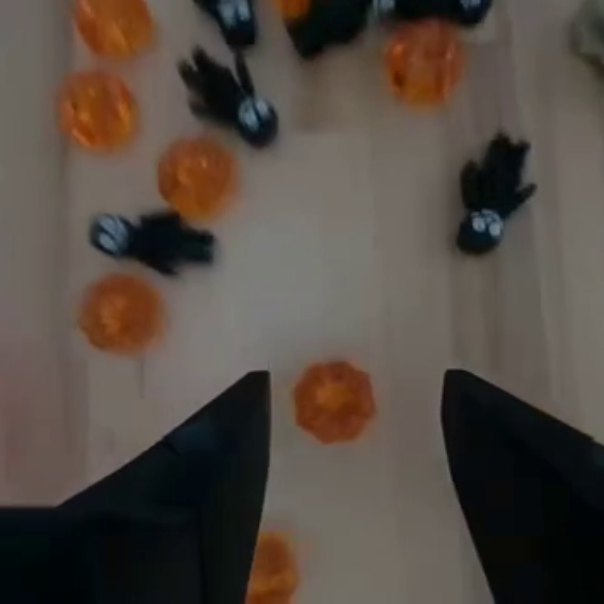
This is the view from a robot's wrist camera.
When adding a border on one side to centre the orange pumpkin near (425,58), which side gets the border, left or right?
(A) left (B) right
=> B
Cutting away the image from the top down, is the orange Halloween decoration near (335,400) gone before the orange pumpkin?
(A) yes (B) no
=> B
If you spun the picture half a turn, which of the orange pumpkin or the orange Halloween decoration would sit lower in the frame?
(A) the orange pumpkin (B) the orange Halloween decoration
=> A
